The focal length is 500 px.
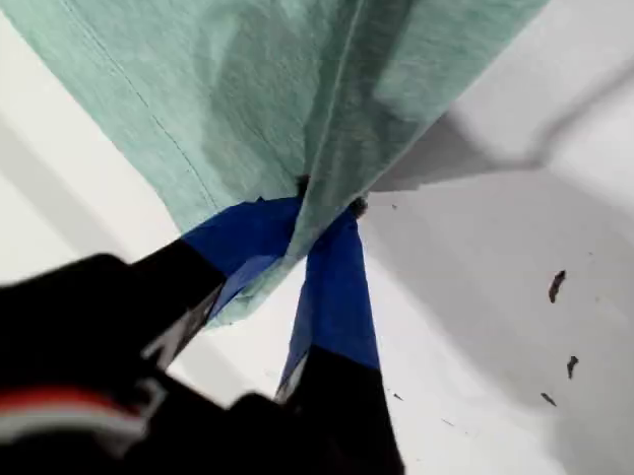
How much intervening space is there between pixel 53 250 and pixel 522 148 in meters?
0.252

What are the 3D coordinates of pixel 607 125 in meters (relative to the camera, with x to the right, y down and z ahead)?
(0.062, -0.024, 0.108)

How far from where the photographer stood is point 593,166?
11.4 centimetres

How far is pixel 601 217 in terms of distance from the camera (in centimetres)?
12.0

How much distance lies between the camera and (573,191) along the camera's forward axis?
119mm

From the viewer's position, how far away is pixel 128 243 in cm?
24.4

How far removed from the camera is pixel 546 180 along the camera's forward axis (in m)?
0.120

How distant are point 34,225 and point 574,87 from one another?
0.872 ft

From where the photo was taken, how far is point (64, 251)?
273 millimetres

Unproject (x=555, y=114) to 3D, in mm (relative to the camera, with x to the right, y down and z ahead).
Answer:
(53, -27, 111)

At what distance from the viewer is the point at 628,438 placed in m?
0.156

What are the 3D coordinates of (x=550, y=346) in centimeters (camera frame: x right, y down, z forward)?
(6.8, 3.2, 14.7)

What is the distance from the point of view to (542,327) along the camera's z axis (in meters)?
0.145

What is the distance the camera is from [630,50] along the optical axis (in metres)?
0.098
